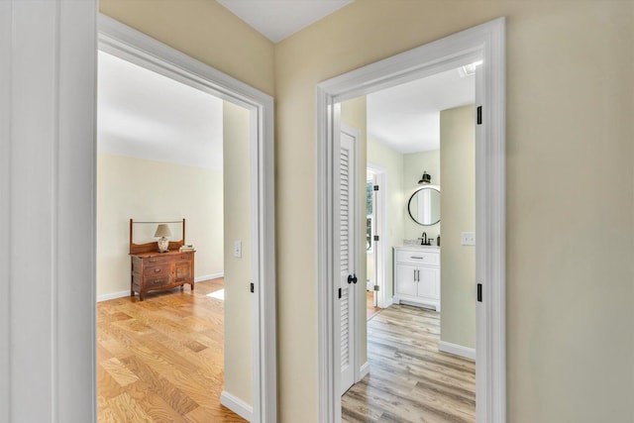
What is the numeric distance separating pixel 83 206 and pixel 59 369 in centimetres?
18

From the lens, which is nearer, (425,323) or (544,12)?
(544,12)

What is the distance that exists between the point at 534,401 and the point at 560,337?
25cm

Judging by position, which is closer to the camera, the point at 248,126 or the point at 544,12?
the point at 544,12

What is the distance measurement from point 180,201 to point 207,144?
1811mm

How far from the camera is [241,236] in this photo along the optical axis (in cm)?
201

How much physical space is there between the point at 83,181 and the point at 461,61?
1369mm

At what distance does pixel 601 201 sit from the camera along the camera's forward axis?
36.4 inches

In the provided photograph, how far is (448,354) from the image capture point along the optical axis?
2918 mm

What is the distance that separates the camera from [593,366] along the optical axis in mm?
931

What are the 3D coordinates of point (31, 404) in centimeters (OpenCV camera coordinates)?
(-29, 19, 29)

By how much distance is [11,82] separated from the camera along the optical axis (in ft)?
0.94

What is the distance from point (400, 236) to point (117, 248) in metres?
4.84

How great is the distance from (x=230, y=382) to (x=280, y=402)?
0.54 meters

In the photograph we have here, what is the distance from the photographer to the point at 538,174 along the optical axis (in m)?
1.02

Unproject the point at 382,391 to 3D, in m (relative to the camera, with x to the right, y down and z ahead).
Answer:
(0.52, 1.44, 2.28)

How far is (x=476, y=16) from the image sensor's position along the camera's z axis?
3.69 ft

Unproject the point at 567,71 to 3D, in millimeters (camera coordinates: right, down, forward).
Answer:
(849, -474, 973)

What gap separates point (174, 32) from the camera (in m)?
1.29

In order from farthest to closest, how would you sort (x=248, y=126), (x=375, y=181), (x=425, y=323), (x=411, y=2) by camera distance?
(x=375, y=181) → (x=425, y=323) → (x=248, y=126) → (x=411, y=2)

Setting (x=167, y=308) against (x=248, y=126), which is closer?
(x=248, y=126)

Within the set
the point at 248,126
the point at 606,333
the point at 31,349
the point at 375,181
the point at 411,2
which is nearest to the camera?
the point at 31,349

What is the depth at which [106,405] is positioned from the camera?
6.86ft
